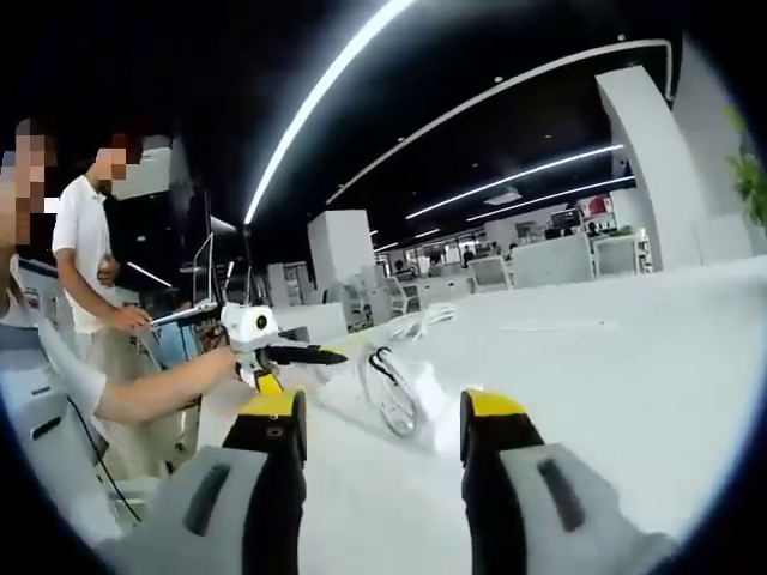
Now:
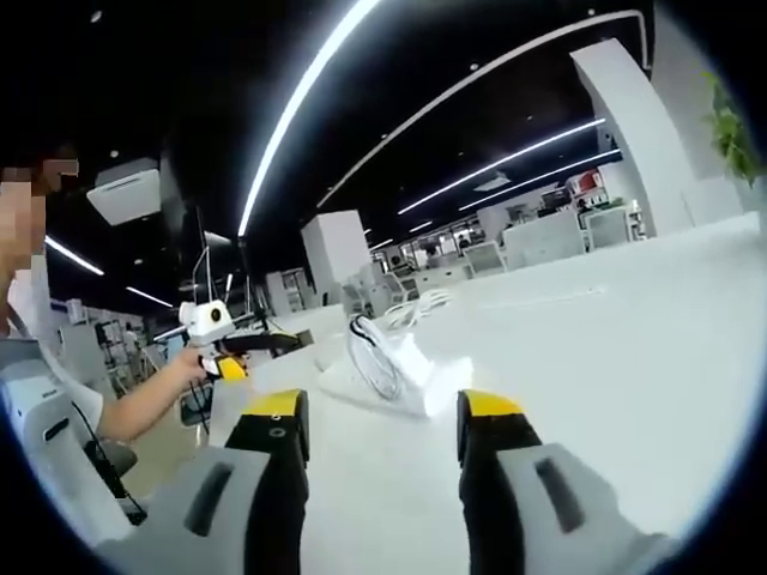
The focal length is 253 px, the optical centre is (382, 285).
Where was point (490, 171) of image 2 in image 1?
[502, 186]
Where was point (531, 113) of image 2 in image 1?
[550, 132]
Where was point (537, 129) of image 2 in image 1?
[554, 149]
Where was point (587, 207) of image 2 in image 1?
[596, 232]
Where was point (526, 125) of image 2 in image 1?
[543, 143]
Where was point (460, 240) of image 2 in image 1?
[465, 251]
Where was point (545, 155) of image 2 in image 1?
[560, 174]
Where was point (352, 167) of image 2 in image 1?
[365, 167]
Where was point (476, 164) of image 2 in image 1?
[489, 177]
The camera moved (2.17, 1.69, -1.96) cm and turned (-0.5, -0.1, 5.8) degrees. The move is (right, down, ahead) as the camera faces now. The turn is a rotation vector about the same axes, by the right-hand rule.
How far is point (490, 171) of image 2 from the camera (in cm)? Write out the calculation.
Match in image 1: (502, 186)
Lens distortion: too large to triangulate
Estimated depth ≈ 441.9 cm
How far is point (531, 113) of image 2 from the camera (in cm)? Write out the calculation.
Match in image 1: (550, 132)
Lens distortion: too large to triangulate
Estimated depth ≈ 259.7 cm
